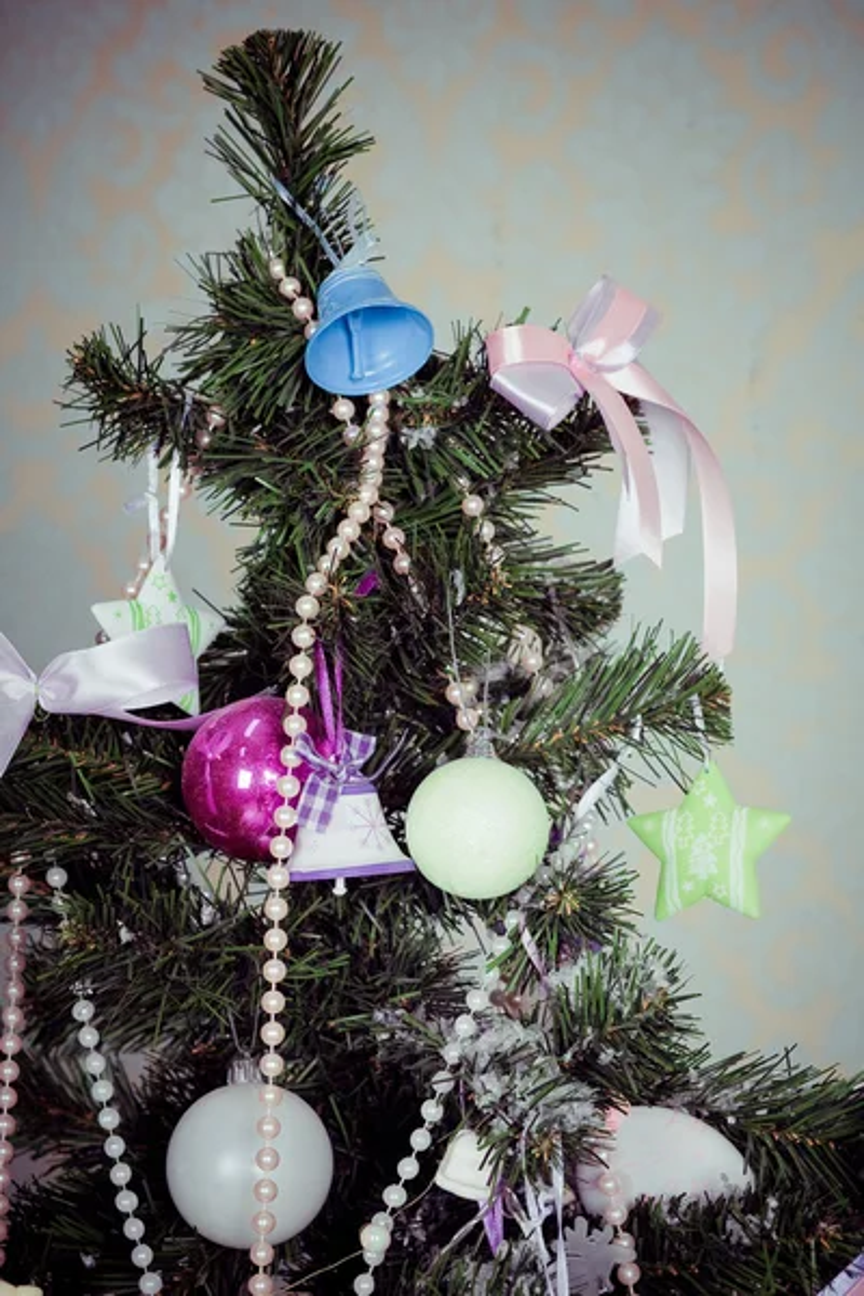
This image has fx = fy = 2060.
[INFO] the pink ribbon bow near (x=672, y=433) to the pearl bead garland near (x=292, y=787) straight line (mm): 217
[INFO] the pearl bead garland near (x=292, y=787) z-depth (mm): 758
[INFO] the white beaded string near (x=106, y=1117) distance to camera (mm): 795
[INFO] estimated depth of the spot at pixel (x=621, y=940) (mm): 780
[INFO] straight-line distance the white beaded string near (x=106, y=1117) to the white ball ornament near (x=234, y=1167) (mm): 69
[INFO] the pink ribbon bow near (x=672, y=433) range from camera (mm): 835
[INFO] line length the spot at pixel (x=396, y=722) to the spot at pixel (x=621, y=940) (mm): 126
